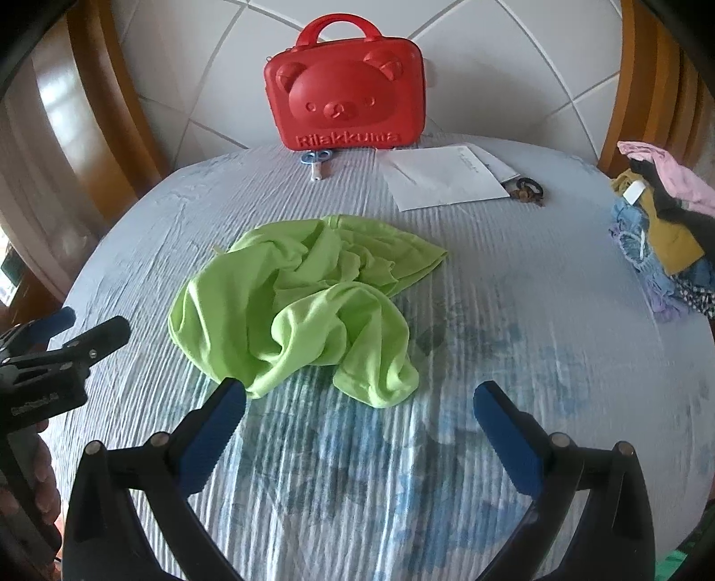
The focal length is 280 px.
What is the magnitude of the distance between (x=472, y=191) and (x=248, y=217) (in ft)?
1.214

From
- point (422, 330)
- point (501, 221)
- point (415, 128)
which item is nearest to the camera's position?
point (422, 330)

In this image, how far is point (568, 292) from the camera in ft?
0.868

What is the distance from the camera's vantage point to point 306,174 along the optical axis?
1.567 feet

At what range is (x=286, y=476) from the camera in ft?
0.645

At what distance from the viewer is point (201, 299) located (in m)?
0.195

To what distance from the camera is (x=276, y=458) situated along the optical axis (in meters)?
0.206

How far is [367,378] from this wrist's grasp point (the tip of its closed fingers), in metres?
0.093

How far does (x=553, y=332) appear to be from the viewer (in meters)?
0.240

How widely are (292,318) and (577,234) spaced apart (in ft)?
1.386

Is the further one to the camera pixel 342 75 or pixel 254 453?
pixel 342 75

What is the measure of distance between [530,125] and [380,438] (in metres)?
0.942

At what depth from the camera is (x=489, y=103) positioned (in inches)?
22.66

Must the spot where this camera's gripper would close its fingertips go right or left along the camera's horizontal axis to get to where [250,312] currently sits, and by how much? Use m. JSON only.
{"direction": "left", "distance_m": 0.091}

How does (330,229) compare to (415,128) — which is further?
(415,128)

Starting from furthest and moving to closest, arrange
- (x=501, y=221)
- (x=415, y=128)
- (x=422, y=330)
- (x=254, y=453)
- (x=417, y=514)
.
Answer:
(x=415, y=128), (x=501, y=221), (x=422, y=330), (x=254, y=453), (x=417, y=514)

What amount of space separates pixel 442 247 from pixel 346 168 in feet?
0.870

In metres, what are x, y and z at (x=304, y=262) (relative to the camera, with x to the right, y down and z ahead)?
(-0.054, -0.039, 0.259)

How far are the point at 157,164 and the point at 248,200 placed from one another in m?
0.618

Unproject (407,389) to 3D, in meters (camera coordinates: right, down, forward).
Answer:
(0.039, 0.070, 0.214)

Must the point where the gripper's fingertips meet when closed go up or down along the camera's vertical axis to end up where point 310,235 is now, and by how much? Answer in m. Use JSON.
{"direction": "up", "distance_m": 0.108}

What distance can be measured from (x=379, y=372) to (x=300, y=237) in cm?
15.5

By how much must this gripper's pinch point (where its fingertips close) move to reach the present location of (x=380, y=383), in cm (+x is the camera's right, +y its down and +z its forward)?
(1.5, 2.8, 8.6)

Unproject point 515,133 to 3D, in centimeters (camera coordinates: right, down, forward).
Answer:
(49.0, -53.3, 64.1)

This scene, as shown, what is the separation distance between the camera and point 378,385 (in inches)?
8.45

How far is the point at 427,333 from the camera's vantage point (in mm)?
262

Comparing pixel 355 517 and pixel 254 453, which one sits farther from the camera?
pixel 254 453
